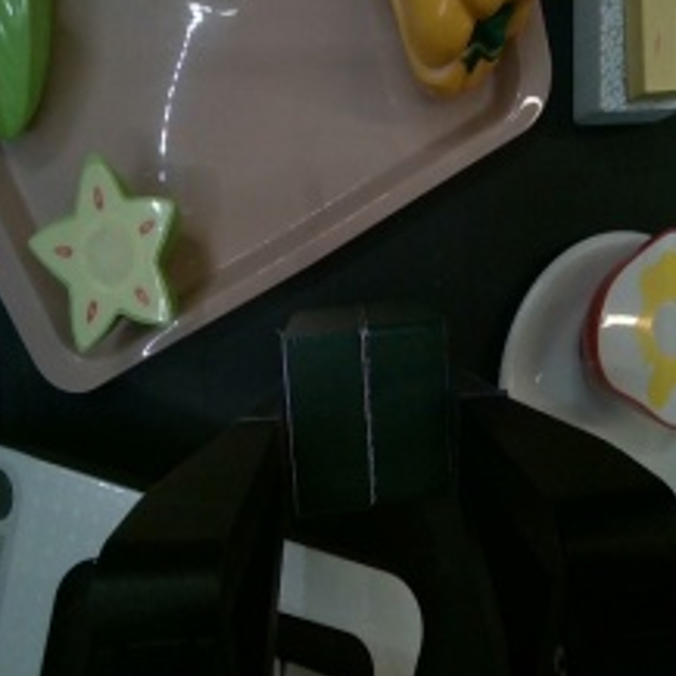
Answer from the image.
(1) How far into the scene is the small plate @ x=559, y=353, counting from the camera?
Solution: 17.8 cm
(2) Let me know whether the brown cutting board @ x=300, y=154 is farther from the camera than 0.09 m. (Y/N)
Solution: Y
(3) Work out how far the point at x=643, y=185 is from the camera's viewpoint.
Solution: 18.6 cm
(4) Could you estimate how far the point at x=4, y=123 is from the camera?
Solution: 16.6 cm
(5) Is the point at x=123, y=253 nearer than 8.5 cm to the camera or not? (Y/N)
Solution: N
